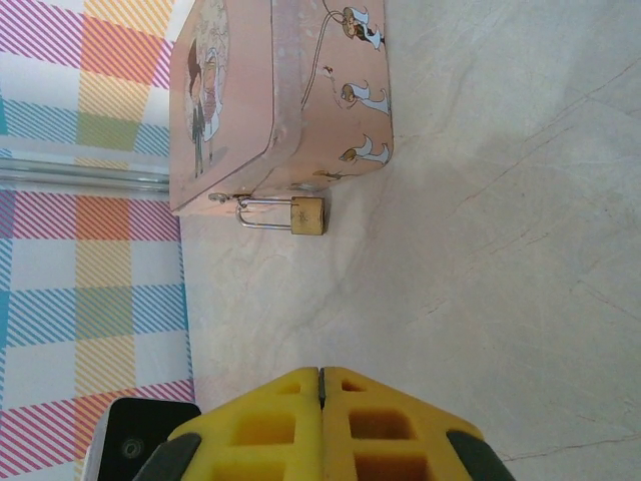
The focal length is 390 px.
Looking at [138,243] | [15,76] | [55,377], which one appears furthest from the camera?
[138,243]

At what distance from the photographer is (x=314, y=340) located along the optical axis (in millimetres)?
329

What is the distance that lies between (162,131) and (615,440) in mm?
673

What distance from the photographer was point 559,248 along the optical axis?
16.9 centimetres

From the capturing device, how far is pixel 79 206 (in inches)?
27.62

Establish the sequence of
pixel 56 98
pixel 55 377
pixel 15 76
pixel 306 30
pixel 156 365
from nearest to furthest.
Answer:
pixel 306 30, pixel 15 76, pixel 56 98, pixel 55 377, pixel 156 365

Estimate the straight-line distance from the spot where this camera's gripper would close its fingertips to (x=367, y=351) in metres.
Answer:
0.19

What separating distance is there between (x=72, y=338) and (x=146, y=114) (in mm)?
374

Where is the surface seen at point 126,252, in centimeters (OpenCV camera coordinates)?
(-34.6, 1.9, 71.6)

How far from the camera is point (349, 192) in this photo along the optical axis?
29.3cm

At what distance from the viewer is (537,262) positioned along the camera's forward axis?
0.580 ft

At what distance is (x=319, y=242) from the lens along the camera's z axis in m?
0.33

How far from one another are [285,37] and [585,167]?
162 millimetres

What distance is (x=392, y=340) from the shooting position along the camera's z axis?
0.25 m

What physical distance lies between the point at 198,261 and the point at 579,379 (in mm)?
529

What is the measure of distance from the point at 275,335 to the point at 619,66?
0.33m

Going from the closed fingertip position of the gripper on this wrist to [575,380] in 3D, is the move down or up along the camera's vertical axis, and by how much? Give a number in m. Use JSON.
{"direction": "down", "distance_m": 0.023}

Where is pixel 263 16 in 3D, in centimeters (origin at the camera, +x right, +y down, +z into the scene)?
(-3.0, -12.9, 22.3)

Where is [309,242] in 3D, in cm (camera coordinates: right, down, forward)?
(-0.5, 0.0, 33.8)

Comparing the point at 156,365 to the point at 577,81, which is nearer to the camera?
the point at 577,81

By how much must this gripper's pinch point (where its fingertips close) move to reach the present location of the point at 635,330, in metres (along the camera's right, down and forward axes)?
(0.118, -0.002, 0.053)

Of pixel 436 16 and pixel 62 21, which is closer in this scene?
pixel 436 16

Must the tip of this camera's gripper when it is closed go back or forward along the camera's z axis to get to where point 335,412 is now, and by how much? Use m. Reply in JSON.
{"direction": "back", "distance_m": 0.023}

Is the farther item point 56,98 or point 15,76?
point 56,98

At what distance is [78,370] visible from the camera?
0.61 meters

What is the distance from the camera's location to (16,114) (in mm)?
562

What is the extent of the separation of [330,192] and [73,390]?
1.800ft
